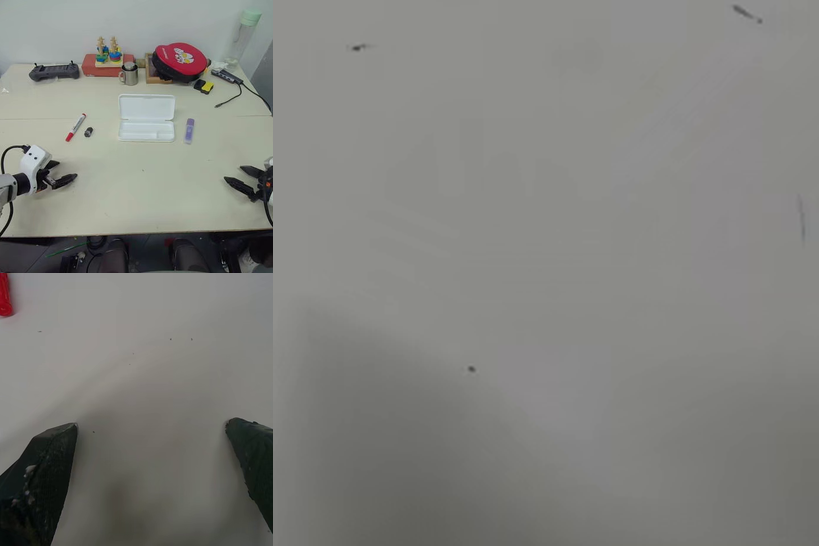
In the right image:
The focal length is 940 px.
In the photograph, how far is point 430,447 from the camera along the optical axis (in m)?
0.109

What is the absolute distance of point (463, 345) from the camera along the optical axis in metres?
0.115

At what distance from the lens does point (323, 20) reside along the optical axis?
0.470 ft

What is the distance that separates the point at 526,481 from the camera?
0.106 meters

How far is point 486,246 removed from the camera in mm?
121

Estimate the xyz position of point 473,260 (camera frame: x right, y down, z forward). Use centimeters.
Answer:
(-0.9, -0.2, 12.1)

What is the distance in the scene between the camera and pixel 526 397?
0.111m

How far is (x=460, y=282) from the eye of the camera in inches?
4.69

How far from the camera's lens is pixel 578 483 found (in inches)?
4.13

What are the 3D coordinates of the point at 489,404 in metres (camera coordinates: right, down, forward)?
(-0.007, 0.015, 0.111)

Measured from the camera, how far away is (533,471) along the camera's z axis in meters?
0.107

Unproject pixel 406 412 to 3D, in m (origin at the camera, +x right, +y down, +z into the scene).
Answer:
(-0.016, 0.016, 0.111)

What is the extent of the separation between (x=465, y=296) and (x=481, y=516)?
1.07 inches
